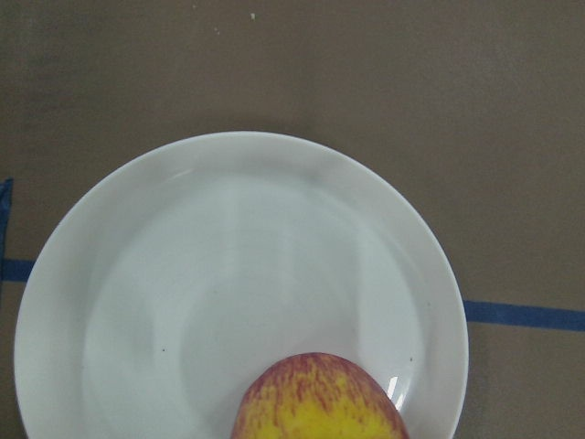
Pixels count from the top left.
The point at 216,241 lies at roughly 18.5cm from the camera.
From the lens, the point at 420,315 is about 18.5cm away.
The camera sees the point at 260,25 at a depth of 19.2cm.
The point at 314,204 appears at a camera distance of 18.6cm.
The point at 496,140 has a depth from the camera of 19.8cm.
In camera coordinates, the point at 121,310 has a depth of 18.3cm.
